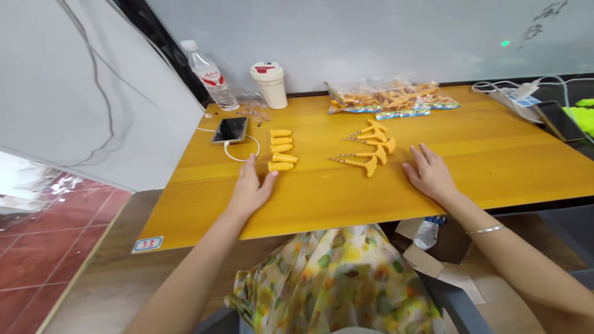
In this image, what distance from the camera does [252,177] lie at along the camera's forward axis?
14.12 inches

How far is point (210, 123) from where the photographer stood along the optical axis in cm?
58.6

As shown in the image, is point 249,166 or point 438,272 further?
point 438,272

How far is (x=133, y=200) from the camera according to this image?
1.34 meters

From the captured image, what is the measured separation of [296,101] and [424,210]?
582 millimetres

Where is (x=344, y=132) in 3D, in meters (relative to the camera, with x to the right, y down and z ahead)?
(0.136, -0.129, 0.485)

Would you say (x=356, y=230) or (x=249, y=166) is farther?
(x=356, y=230)

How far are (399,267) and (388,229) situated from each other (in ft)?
1.78

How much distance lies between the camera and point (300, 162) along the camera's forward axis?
437 millimetres

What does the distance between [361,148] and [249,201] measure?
298 mm

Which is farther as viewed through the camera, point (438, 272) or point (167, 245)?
point (438, 272)

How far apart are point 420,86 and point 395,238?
3.024ft

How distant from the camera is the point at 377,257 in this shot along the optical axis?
15.60 inches

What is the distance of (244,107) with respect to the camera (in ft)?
2.08

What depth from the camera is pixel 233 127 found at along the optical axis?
65.6 centimetres

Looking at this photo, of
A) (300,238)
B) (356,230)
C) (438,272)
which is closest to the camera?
(356,230)

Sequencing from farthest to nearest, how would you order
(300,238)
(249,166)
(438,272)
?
(438,272) → (300,238) → (249,166)

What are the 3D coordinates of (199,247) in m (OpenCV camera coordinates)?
(-0.145, 0.163, 0.304)

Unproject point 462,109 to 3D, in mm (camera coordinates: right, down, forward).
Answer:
(521, -240, 479)

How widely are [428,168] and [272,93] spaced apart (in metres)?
0.50

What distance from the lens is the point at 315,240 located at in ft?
1.49

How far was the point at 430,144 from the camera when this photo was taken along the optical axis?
407 millimetres

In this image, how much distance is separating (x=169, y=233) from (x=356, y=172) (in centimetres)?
40.6
